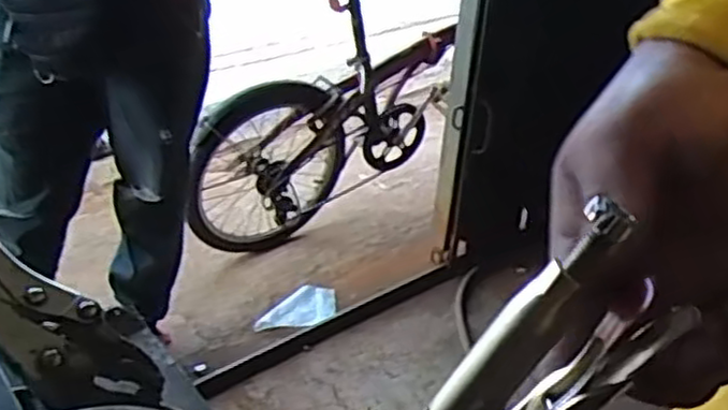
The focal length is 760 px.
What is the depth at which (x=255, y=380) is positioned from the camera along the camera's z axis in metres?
1.539

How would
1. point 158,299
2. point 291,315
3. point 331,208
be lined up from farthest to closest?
point 331,208 → point 291,315 → point 158,299

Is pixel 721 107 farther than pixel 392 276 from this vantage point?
No

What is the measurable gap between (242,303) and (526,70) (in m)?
0.848

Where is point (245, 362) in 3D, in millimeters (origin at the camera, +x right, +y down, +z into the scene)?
(-243, 322, 1571)

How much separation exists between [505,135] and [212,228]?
75.7 cm

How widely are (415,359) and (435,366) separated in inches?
1.82

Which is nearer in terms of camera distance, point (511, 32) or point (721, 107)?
point (721, 107)

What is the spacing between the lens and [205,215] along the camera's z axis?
6.222ft

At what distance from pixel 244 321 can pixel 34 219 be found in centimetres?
56.8

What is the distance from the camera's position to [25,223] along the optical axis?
1.300 meters

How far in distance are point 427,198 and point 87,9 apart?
1384 mm

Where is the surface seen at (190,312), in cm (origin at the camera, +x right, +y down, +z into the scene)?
(-39.5, 24.6, 174.1)

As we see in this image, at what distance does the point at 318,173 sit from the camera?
2.053 meters

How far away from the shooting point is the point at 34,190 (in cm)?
128.2

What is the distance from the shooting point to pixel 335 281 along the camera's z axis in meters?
1.868

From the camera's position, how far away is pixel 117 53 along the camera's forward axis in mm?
1124

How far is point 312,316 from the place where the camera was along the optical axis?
67.85 inches

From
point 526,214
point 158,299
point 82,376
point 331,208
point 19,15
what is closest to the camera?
point 82,376

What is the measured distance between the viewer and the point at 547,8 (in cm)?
168.1

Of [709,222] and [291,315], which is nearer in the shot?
[709,222]

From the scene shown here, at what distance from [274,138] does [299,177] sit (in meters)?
0.199

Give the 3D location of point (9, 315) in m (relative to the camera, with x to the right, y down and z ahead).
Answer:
(-0.162, 0.050, 0.349)
